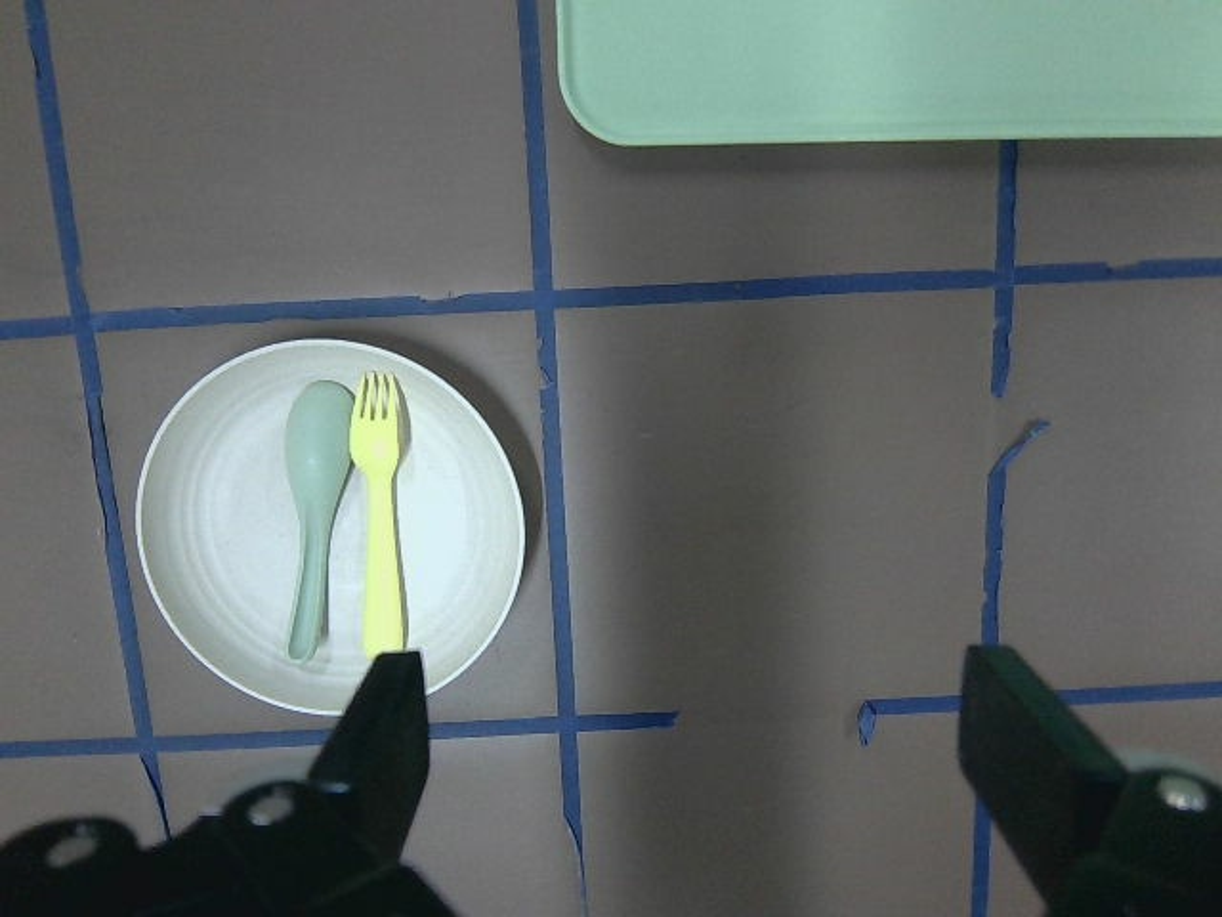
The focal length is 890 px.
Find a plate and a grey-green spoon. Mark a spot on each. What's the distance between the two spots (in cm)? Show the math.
Plate: at (214, 501), depth ~ 48.0 cm
Grey-green spoon: at (316, 434), depth ~ 46.4 cm
Gap across the image ~ 7.0 cm
Depth gap = 48.0 - 46.4 = 1.6 cm
Straight-line distance = sqrt(gap across the image**2 + depth gap**2) = sqrt(7.0**2 + 1.6**2) = 7.2 cm
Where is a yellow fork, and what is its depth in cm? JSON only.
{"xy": [375, 434], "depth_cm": 46.2}
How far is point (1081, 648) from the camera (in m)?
0.506
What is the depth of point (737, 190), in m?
0.455
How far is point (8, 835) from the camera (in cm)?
51.6
